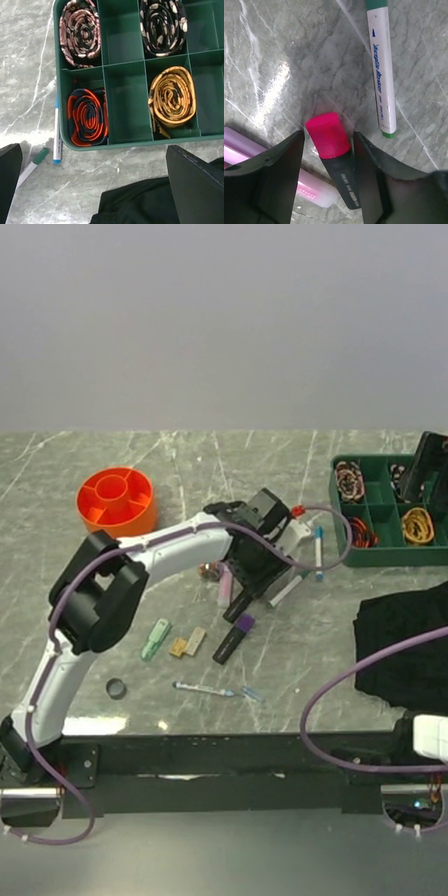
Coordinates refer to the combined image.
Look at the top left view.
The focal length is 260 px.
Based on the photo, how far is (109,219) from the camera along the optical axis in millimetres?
374

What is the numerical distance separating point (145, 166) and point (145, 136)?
4.8 centimetres

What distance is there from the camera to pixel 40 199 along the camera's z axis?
43.0cm

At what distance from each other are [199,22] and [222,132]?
182 mm

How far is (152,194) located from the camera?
1.248 feet

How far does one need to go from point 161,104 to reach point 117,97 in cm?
8.5

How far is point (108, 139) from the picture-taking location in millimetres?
349

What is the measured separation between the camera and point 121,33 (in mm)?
449

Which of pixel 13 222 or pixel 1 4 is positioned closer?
pixel 13 222

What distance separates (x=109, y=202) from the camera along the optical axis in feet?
1.32

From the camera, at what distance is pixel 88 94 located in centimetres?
38.7

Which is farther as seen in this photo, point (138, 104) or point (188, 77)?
point (138, 104)

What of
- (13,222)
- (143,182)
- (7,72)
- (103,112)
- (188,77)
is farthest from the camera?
(7,72)

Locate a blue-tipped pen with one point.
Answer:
(57,133)

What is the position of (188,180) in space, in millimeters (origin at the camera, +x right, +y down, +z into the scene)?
(33, 30, 113)

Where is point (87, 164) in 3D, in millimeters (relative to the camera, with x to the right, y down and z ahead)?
(-41, 87, 426)

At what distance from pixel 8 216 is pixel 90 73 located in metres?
0.28

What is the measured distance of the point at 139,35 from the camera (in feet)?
1.45

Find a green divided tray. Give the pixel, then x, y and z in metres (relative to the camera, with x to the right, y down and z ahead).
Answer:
(57, 60), at (-0.078, -0.073, 0.369)
